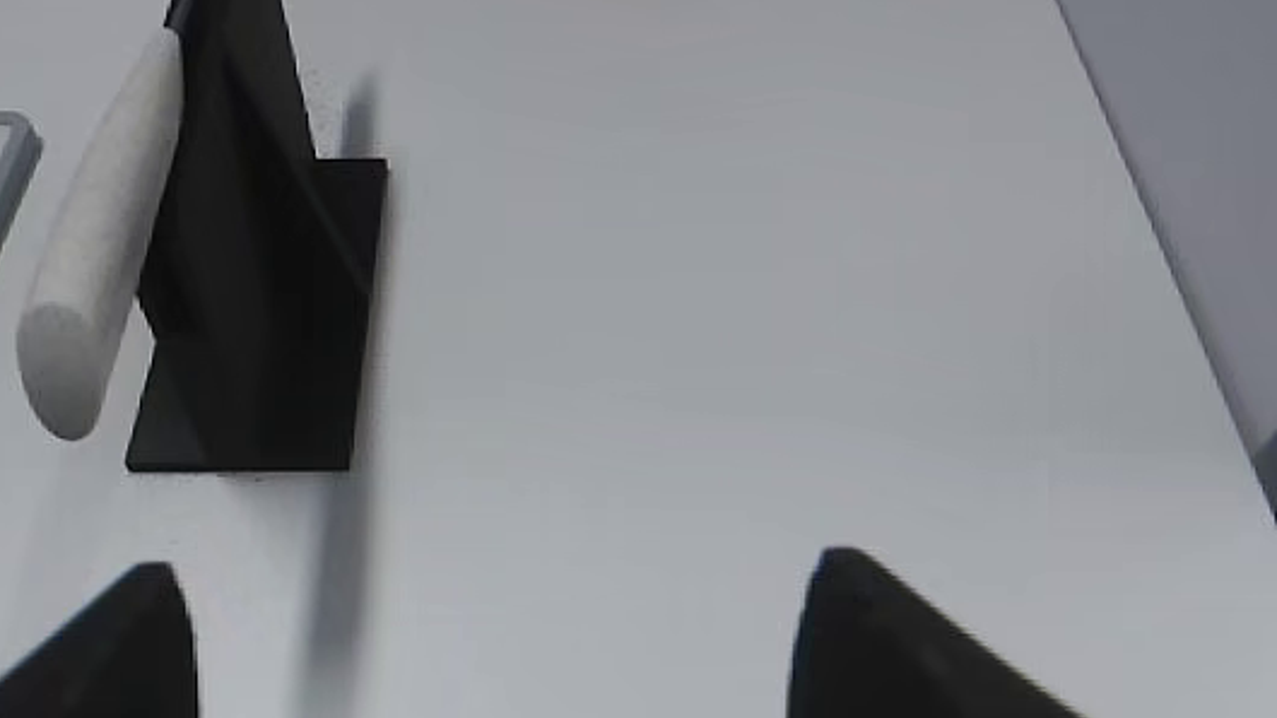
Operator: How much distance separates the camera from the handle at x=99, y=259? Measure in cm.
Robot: Around 27.2 cm.
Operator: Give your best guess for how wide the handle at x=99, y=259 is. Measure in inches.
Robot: 0.9 in wide.
